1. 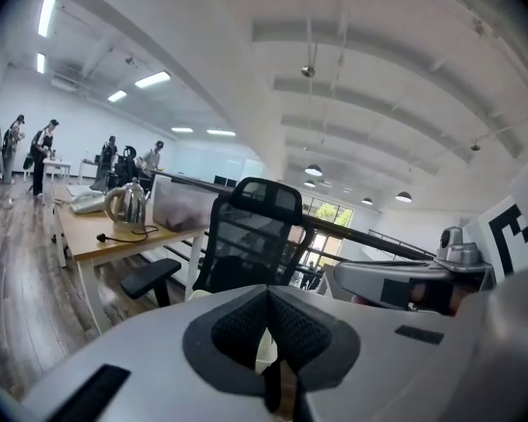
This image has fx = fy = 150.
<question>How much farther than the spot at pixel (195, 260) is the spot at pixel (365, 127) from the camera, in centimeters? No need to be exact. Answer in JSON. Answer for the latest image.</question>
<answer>{"answer_cm": 236}</answer>
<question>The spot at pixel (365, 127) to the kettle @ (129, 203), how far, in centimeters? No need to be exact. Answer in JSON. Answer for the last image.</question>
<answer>{"answer_cm": 508}</answer>
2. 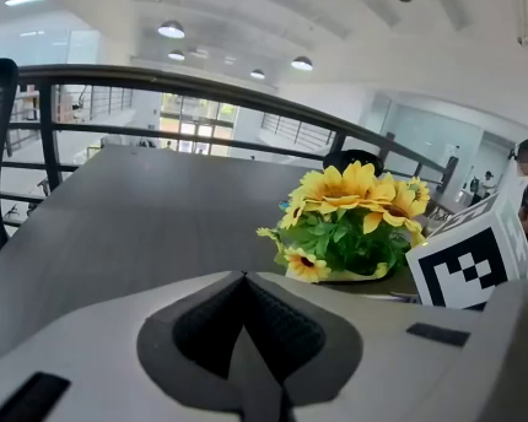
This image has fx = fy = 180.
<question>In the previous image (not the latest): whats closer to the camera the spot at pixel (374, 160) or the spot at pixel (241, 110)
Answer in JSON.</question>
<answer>{"answer": "spot at pixel (241, 110)"}</answer>
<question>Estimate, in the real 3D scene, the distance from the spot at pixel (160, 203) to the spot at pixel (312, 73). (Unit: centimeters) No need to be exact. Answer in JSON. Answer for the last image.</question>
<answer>{"answer_cm": 638}</answer>
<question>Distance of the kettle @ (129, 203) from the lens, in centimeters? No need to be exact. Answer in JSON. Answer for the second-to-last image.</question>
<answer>{"answer_cm": 52}</answer>
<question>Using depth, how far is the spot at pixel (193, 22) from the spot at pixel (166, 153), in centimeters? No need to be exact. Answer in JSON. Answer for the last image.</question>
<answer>{"answer_cm": 590}</answer>
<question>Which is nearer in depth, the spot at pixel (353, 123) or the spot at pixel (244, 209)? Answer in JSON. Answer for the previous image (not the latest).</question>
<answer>{"answer": "spot at pixel (244, 209)"}</answer>
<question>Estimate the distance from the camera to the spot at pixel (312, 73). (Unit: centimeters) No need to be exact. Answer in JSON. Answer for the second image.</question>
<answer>{"answer_cm": 480}</answer>
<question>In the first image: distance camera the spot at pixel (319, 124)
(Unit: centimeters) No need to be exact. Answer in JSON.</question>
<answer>{"answer_cm": 409}</answer>
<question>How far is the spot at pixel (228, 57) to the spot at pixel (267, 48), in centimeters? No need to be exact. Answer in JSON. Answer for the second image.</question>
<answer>{"answer_cm": 130}</answer>
